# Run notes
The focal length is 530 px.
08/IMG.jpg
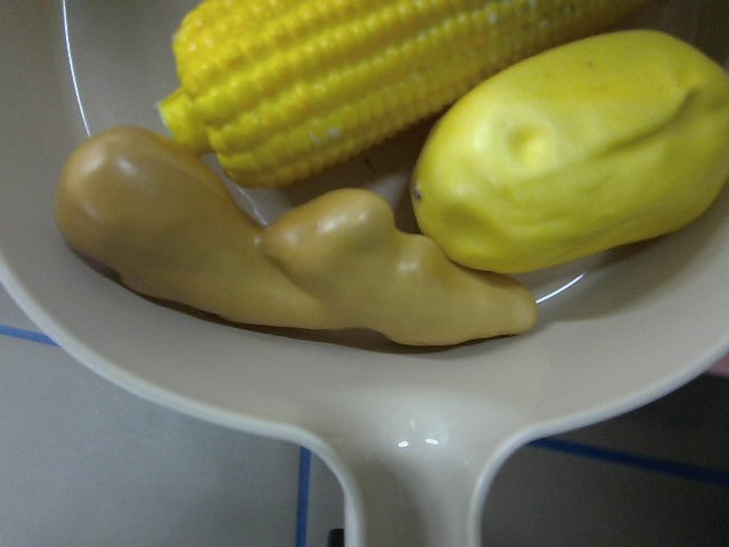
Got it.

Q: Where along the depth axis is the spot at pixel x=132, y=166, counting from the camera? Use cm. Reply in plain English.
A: It's roughly 13.0 centimeters from the lens.
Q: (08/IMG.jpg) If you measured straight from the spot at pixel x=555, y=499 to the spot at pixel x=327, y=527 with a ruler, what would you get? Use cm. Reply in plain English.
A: Somewhere around 19.2 centimeters.
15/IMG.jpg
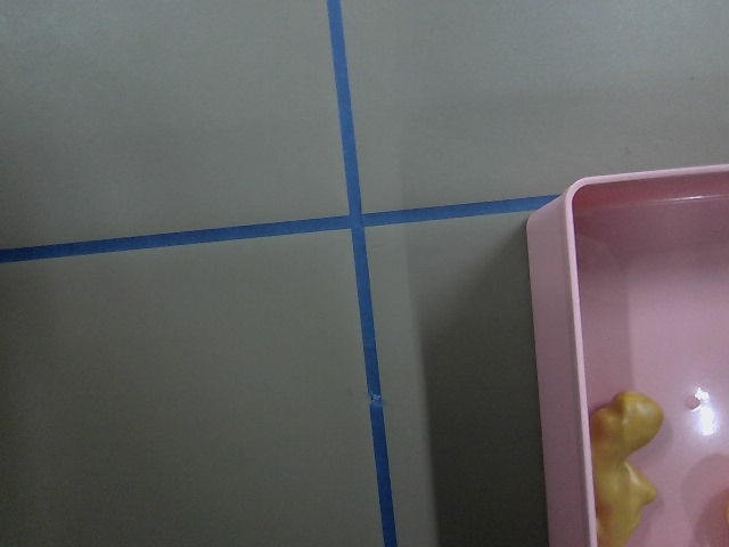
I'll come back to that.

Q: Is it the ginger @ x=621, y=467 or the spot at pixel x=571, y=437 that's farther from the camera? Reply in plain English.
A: The ginger @ x=621, y=467.
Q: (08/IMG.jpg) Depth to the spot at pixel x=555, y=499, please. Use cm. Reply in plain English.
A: Around 40.0 centimeters.
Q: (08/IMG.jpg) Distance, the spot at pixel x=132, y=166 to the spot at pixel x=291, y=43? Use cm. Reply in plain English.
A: approx 5.0 centimeters
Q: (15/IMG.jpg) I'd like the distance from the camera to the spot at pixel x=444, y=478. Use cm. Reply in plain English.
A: It's roughly 40.2 centimeters from the lens.
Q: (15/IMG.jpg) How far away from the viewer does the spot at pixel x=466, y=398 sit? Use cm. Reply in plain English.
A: 40.0 centimeters, roughly.
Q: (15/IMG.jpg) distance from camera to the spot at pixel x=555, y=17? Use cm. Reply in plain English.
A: The depth is 39.3 centimeters.
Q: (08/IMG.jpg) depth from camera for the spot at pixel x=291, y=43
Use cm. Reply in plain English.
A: The depth is 13.3 centimeters.
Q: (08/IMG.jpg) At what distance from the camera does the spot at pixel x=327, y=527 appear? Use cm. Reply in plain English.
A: It's roughly 45.9 centimeters from the lens.
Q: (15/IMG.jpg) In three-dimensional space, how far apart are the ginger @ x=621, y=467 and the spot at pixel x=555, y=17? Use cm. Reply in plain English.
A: I'd say 33.0 centimeters.
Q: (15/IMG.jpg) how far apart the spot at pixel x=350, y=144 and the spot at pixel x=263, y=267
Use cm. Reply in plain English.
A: I get 11.2 centimeters.
